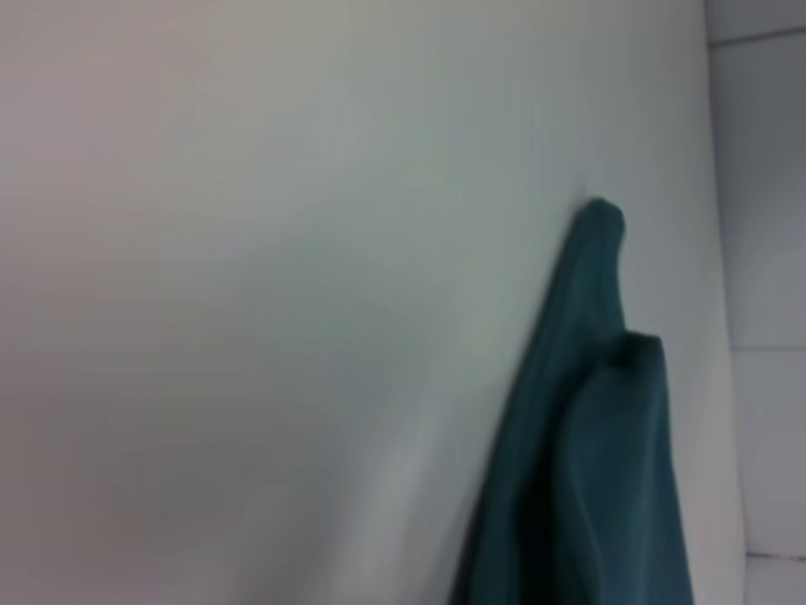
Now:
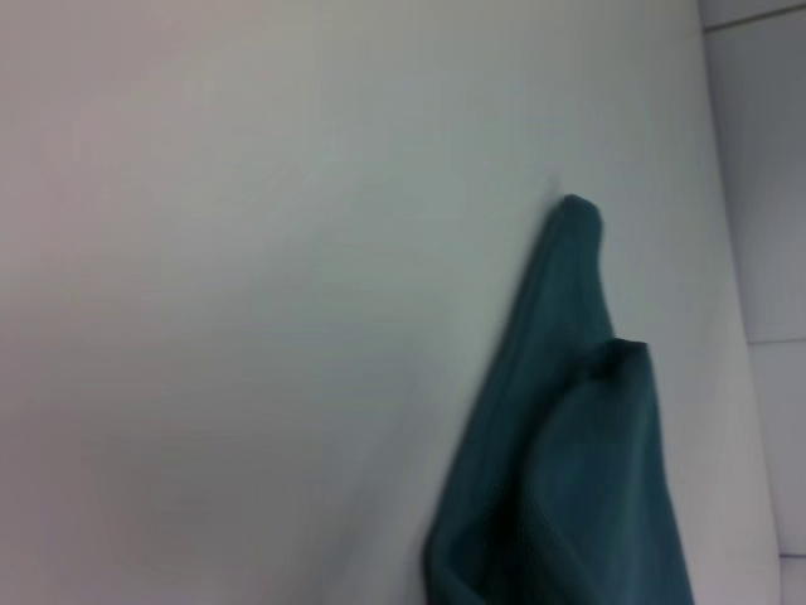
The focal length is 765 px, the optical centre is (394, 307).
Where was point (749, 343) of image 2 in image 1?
[732, 349]
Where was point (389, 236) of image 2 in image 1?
[459, 227]
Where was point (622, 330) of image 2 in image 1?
[628, 327]
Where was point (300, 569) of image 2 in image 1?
[388, 503]
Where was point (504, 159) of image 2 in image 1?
[544, 163]
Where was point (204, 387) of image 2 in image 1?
[333, 345]
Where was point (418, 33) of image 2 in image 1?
[487, 47]
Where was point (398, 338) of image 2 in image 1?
[461, 317]
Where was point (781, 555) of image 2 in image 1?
[747, 553]
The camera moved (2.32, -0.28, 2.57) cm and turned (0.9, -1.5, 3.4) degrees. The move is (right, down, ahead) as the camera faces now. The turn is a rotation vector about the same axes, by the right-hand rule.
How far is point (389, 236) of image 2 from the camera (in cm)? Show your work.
Match in image 1: (459, 227)
Lens distortion: small
Without the rotation = (459, 227) rotated by (-0.9, 1.5, -3.4) degrees = (475, 235)
Disparity in x = 475 - 389 = 86 px
Pixels from centre = 475 - 394 = 81 px
Depth = (focal length * move right - pixels from centre * move ahead) / disparity = (765 * 2.32 - 81 * 2.57) / 86 = (1774.8 - 208.17) / 86 = 1566.63 / 86 = 18.2 cm
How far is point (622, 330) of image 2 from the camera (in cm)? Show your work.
Match in image 1: (628, 327)
Lens distortion: small
Without the rotation = (628, 327) rotated by (-0.9, 1.5, -3.4) degrees = (651, 325)
Disparity in x = 651 - 622 = 29 px
Pixels from centre = 651 - 394 = 257 px
Depth = (focal length * move right - pixels from centre * move ahead) / disparity = (765 * 2.32 - 257 * 2.57) / 29 = (1774.8 - 660.49) / 29 = 1114.31 / 29 = 38.4 cm
